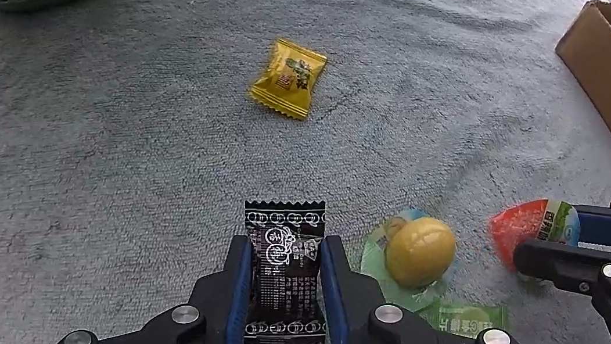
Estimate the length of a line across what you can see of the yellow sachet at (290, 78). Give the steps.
Actual size ≈ 2.4 cm
Endpoints: (266, 69), (312, 88)
Size in pixels = √((312 - 266)² + (88 - 69)²) = 50 px
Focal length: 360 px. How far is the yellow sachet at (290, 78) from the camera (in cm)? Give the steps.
Depth = focal length · actual size / size in pixels = 360 · 2.4 / 50 = 17.3 cm
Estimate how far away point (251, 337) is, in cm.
11.0
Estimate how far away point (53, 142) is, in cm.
14.1
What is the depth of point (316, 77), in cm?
18.1
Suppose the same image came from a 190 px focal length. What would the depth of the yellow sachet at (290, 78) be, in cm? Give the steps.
Depth = focal length · actual size / size in pixels = 190 · 2.4 / 50 = 9.1 cm
